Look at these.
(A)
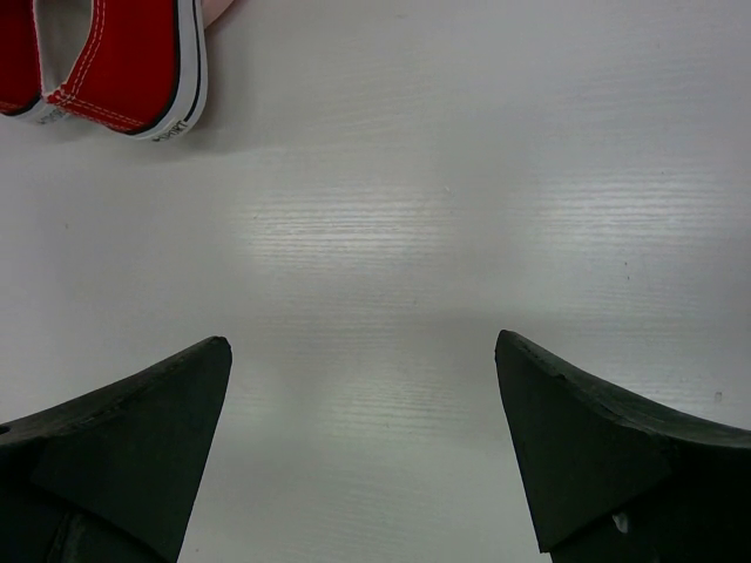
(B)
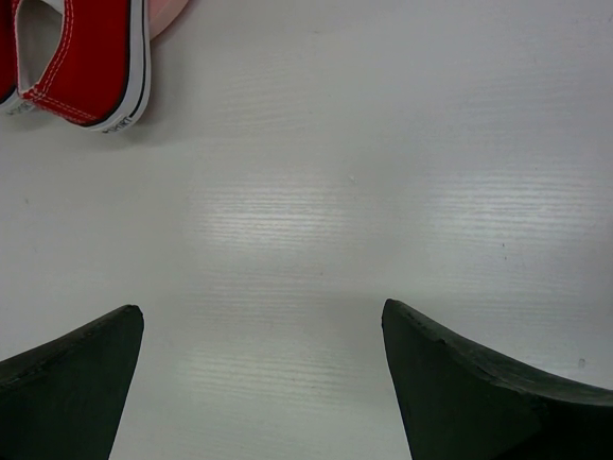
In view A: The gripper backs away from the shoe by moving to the right.
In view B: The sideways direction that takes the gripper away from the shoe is right.
